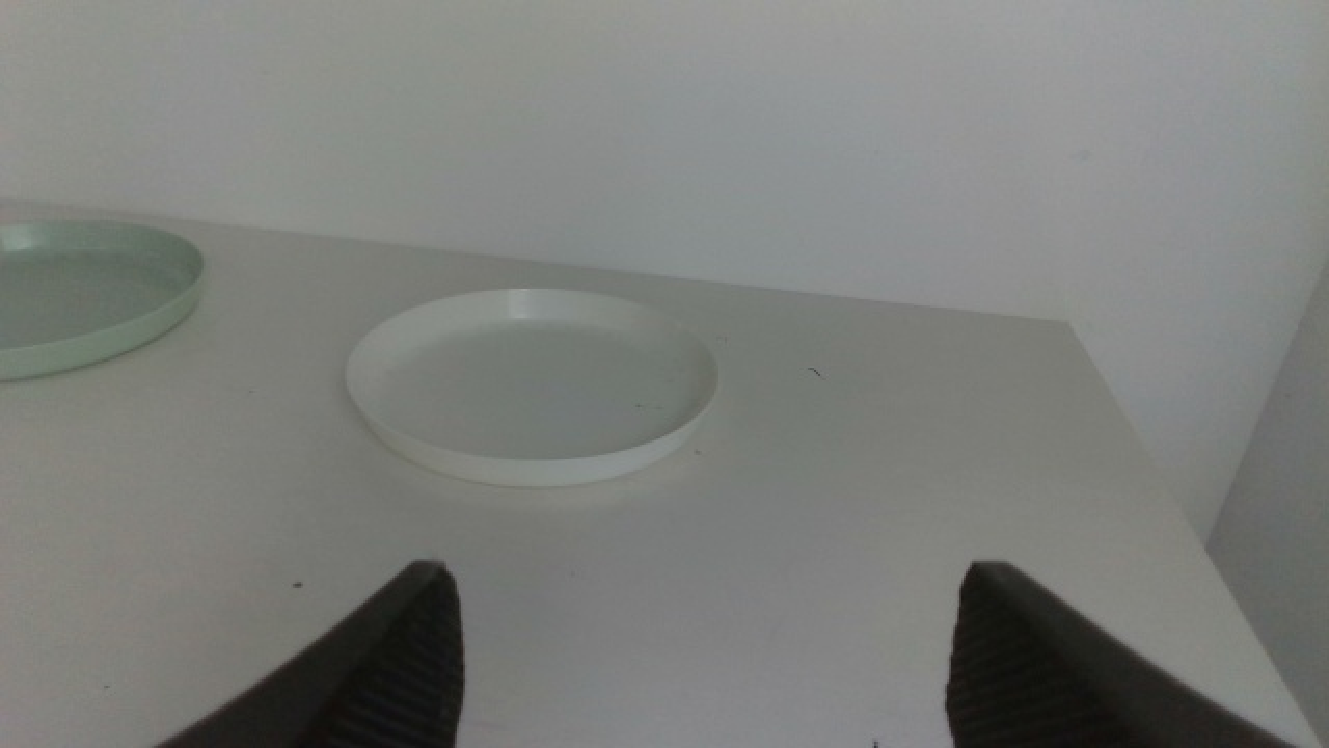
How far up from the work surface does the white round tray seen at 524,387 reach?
I'd say 16 mm.
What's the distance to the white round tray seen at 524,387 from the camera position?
That's 493 mm.
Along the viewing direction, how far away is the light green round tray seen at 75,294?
I'd estimate 548 mm.
